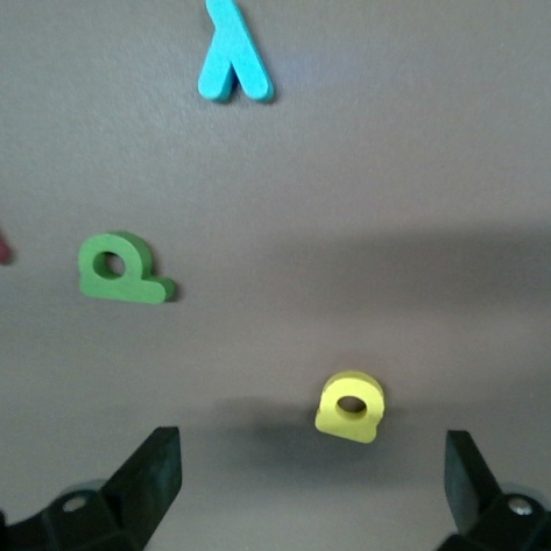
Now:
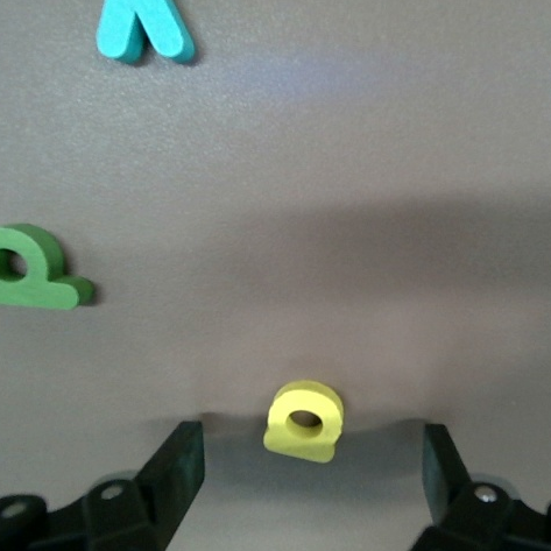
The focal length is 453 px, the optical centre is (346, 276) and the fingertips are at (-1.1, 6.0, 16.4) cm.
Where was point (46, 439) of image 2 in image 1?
[123, 418]
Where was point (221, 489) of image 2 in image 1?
[273, 467]
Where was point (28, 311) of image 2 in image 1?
[120, 305]
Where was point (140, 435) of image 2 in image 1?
[206, 416]
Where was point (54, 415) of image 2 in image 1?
[132, 396]
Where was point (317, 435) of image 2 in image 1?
[362, 418]
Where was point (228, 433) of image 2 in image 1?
[284, 415]
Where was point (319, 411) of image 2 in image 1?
[365, 397]
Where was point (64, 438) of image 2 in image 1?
[139, 417]
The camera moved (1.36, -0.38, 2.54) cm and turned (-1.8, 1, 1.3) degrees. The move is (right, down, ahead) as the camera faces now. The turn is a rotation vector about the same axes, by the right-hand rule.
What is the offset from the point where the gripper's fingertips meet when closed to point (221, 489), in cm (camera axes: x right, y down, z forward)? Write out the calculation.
Same point in image 1: (273, 467)
Lens distortion: small
Corrected for the turn = (273, 467) rotated by (1.8, -1, -1.3) degrees = (270, 453)
Disparity in x = 270 - 221 = 49 px
Pixels from centre = 270 - 346 = -76 px
Depth = (focal length * move right - pixels from centre * move ahead) / disparity = (453 * 1.36 - (-76) * 2.54) / 49 = (616.08 - (-193.04)) / 49 = 809.12 / 49 = 16.5 cm
Right of the camera = (x - centre x) * depth / focal length = (221 - 346) * 16.5 / 453 = -4.6 cm
Down from the camera = (y - centre y) * depth / focal length = (489 - 276) * 16.5 / 453 = 7.8 cm
From the fingertips = (right, down, depth) - fingertips = (-4.6, 7.8, 16.5) - (-1.1, 6.0, 16.4) = (-3.5, 1.8, 0.1) cm
Between the fingers? no
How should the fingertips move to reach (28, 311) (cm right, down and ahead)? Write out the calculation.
Same point in image 1: (120, 305)
Lens distortion: small
Corrected for the turn = (120, 305) rotated by (1.8, -1, -1.3) degrees = (111, 296)
Disparity in x = 111 - 28 = 83 px
Pixels from centre = 111 - 346 = -235 px
Depth = (focal length * move right - pixels from centre * move ahead) / disparity = (453 * 1.36 - (-235) * 2.54) / 83 = (616.08 - (-596.9)) / 83 = 1212.98 / 83 = 14.6 cm
Right of the camera ~ -10.4 cm
Down from the camera ~ 1.1 cm
From the fingertips = (right, down, depth) - fingertips = (-10.4, 1.1, 14.6) - (-1.1, 6.0, 16.4) = (-9.3, -4.9, -1.8) cm
Between the fingers? no
